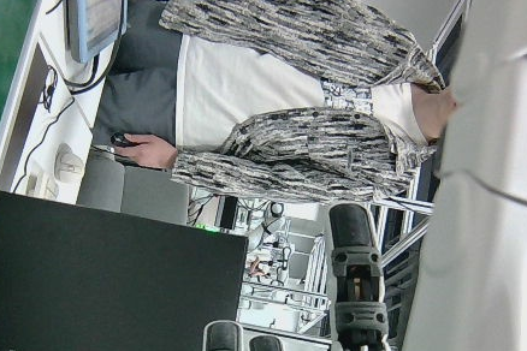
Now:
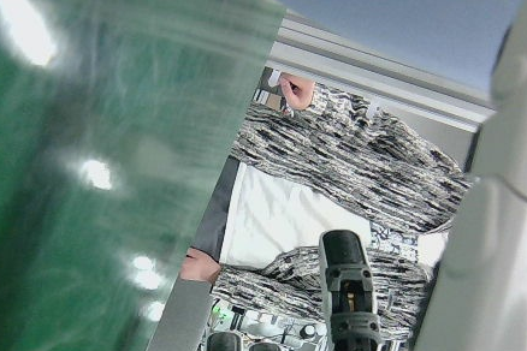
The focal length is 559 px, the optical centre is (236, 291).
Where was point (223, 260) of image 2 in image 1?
[179, 141]
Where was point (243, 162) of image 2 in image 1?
[186, 34]
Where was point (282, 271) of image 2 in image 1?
[239, 143]
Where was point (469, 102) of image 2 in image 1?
out of view
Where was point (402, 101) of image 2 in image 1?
out of view
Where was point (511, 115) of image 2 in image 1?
moved
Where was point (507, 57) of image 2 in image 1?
moved
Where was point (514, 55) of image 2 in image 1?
moved
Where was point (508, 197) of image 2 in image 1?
moved
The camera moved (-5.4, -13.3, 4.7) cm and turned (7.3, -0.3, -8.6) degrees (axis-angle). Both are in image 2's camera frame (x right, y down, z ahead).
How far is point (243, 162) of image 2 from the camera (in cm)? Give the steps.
Same point in image 1: (186, 34)
Lens distortion: small
Corrected for the turn = (186, 34) rotated by (-7.3, 0.3, 8.6) degrees = (223, 112)
Shift in y = 112 - 162 = -50 px
Pixels from centre = 112 - 291 = -179 px
Depth = (focal length × move down - pixels from centre × move ahead) / shift = (559 × (-13.3) - (-179) × 4.7) / (-50) = (-7434.7 - (-841.3)) / (-50) = -6593.4 / (-50) = 131.9 cm
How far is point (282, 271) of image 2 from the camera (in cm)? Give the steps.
Same point in image 1: (239, 143)
Lens distortion: small
Corrected for the turn = (239, 143) rotated by (-7.3, 0.3, 8.6) degrees = (258, 219)
Shift in y = 219 - 271 = -52 px
Pixels from centre = 219 - 291 = -72 px
Depth = (focal length × move down - pixels from centre × move ahead) / shift = (559 × (-13.3) - (-72) × 4.7) / (-52) = (-7434.7 - (-338.4)) / (-52) = -7096.3 / (-52) = 136.5 cm
